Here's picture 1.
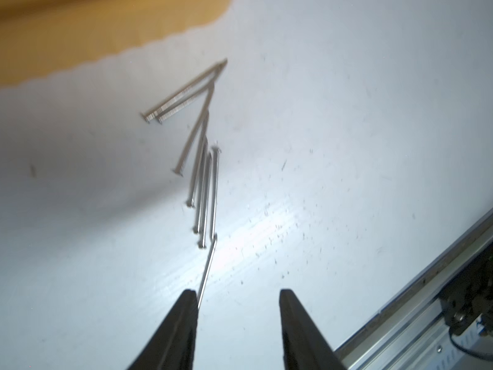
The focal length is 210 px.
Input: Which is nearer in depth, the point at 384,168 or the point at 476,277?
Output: the point at 384,168
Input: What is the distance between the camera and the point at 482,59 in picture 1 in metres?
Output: 0.28 metres
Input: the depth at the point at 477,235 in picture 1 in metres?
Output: 0.32 metres
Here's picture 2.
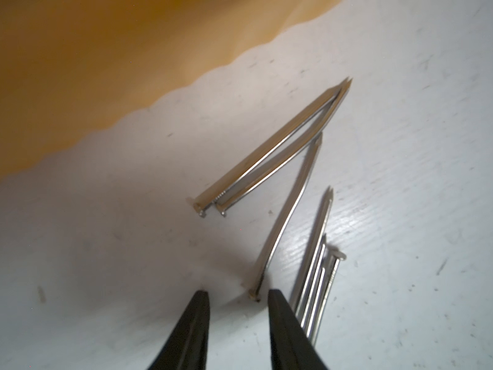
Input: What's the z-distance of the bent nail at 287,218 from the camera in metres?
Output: 0.09 metres
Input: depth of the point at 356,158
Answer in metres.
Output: 0.09 metres
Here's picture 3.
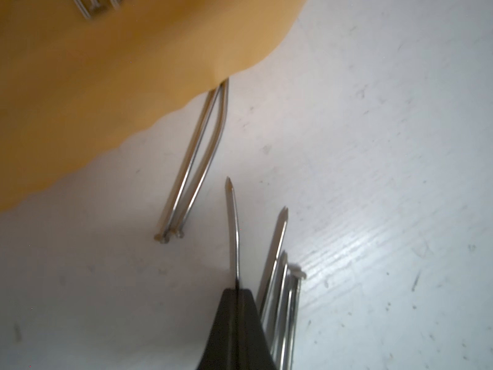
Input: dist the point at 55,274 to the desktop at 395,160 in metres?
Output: 0.16 metres
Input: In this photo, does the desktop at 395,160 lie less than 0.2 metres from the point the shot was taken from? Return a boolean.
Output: true
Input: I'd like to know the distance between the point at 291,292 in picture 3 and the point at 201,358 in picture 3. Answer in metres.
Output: 0.05 metres
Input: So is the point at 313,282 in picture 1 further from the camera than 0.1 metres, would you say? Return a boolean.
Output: true
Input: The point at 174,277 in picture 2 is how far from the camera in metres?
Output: 0.09 metres
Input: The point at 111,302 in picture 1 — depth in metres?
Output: 0.16 metres
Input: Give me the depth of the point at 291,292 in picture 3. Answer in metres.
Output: 0.10 metres
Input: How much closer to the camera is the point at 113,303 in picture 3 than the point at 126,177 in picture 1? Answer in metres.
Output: 0.06 metres
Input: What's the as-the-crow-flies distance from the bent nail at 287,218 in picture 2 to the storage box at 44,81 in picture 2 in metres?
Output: 0.11 metres
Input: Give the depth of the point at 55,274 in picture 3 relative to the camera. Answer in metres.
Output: 0.09 metres
